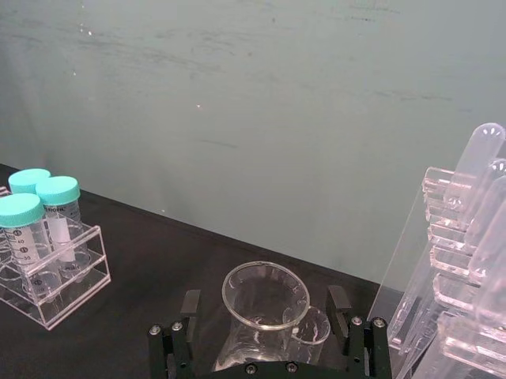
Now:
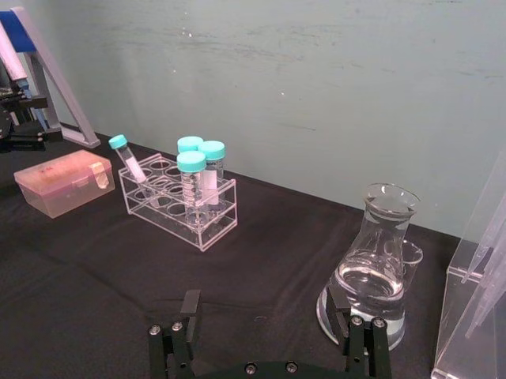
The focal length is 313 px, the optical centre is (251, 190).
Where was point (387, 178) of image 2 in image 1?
[310, 199]
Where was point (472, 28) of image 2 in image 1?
[386, 47]
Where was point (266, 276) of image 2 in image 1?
[133, 365]
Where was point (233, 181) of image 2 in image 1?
[97, 228]
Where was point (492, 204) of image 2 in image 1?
[409, 260]
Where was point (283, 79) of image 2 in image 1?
[198, 90]
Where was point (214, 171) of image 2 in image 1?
[63, 219]
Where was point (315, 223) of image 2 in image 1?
[213, 274]
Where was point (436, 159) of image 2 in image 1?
[358, 180]
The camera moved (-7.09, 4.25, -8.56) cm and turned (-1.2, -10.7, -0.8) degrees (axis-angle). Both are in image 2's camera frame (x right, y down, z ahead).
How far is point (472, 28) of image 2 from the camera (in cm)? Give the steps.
In image 1: (386, 47)
Lens distortion: small
Without the rotation = (386, 47) rotated by (1.2, 10.7, 0.8) degrees = (467, 25)
Disparity in x = 467 − 472 = -5 px, too small to triangulate
Depth ≈ 58.6 cm
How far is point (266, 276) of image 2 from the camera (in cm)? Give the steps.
In image 1: (133, 365)
Lens distortion: small
Without the rotation = (133, 365) rotated by (1.2, 10.7, 0.8) degrees = (195, 347)
Disparity in x = 195 − 266 = -71 px
Pixels from centre = 195 − 251 = -56 px
Depth = (focal length × move right − pixels from centre × move ahead) ÷ disparity = (313 × (-7.09) − (-56) × (-8.56)) ÷ (-71) = (-2219.17 − 479.36) ÷ (-71) = -2698.53 ÷ (-71) = 38.0 cm
